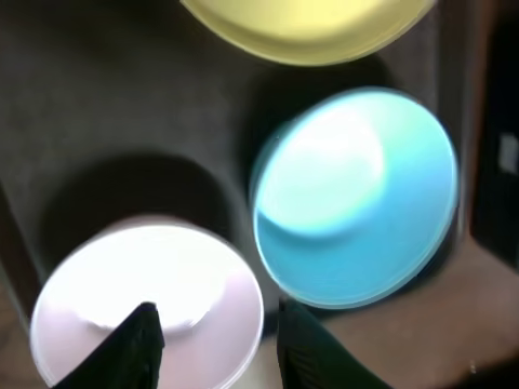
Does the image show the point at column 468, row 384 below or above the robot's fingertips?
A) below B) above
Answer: A)
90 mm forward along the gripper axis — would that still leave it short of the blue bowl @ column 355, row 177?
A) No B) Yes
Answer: B)
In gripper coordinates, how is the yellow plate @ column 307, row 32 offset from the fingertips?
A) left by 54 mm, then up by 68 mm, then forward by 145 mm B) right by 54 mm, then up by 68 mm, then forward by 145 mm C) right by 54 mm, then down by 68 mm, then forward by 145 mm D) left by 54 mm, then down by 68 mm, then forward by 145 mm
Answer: B)
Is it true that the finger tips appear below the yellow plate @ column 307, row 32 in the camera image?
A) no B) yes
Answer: B)
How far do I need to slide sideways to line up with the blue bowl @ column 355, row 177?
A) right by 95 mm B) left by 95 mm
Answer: A)
